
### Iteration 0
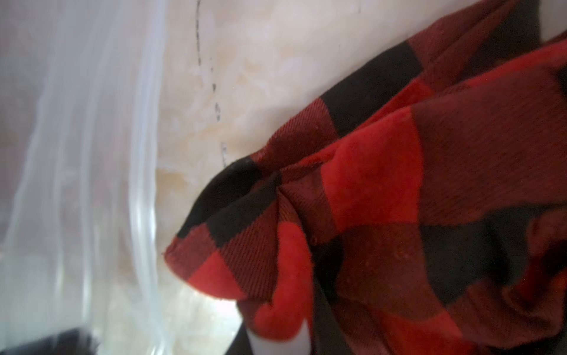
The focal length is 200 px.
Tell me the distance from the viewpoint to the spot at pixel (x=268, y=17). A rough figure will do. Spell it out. One hundred two millimetres
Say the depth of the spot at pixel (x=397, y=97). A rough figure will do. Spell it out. Eighty-six millimetres

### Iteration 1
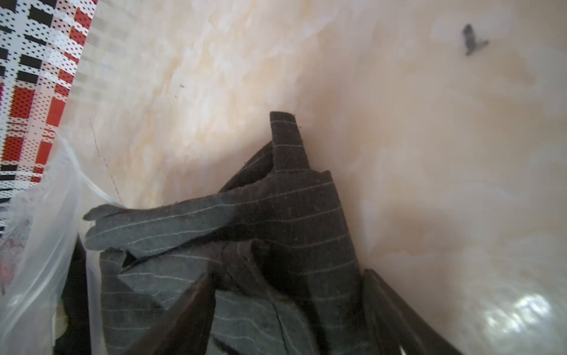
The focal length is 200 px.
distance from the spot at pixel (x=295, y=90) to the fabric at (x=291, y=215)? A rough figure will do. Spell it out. Eighty-two millimetres
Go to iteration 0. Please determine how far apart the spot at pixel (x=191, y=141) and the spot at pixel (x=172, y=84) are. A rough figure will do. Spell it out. Thirty-two millimetres
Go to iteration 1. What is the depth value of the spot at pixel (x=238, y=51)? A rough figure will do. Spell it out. One hundred sixty-one millimetres
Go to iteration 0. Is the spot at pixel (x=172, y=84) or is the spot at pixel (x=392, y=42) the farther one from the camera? The spot at pixel (x=172, y=84)
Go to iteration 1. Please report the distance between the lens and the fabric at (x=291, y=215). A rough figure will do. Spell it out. Ninety millimetres
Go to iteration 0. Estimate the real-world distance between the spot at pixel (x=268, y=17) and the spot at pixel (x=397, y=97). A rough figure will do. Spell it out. Seventy-four millimetres
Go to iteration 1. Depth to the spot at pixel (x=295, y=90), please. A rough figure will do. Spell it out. One hundred thirty-three millimetres
